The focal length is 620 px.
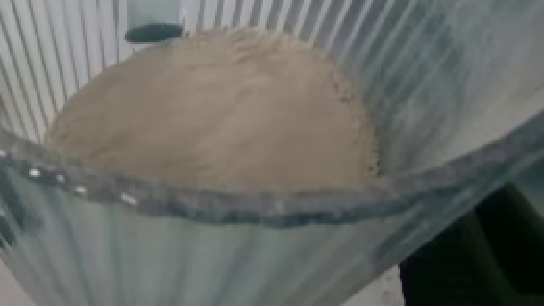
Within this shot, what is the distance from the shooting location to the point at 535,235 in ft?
0.313

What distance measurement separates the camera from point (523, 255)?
9.6cm

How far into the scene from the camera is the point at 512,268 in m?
0.096

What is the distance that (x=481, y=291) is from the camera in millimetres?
91

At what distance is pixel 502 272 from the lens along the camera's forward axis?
0.091 metres
